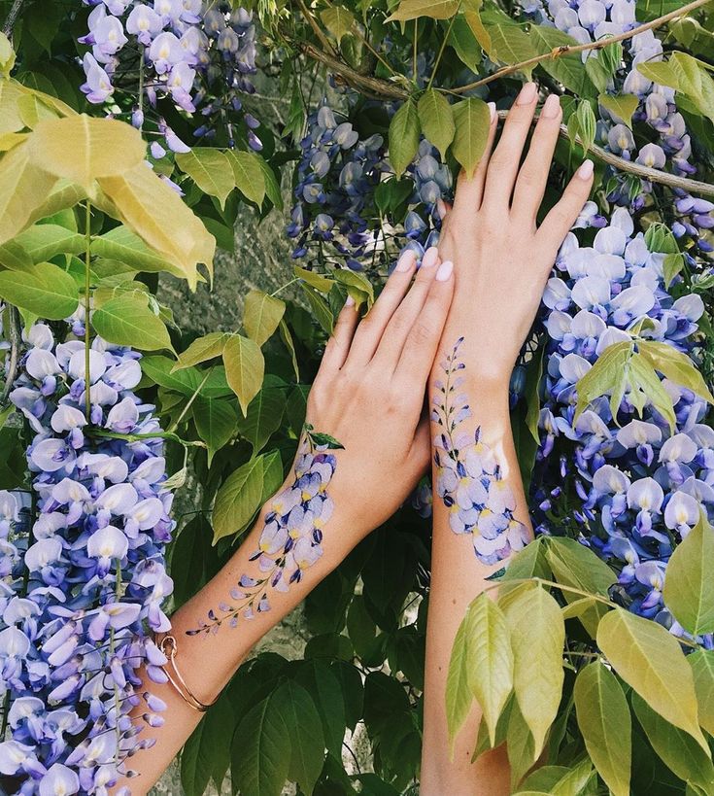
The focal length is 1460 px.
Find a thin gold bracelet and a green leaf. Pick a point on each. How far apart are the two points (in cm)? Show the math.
Thin gold bracelet: at (181, 682), depth ≈ 91.6 cm
Green leaf: at (536, 656), depth ≈ 68.6 cm
Gap in the image plane ≈ 20.3 cm
Depth gap = 91.6 - 68.6 = 23.0 cm
Straight-line distance = sqrt(gap in the image plane^2 + depth gap^2) = sqrt(20.3^2 + 23.0^2) = 30.7 cm
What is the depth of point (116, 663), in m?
0.799
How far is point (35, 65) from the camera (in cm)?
101.5
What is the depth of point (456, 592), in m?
0.901
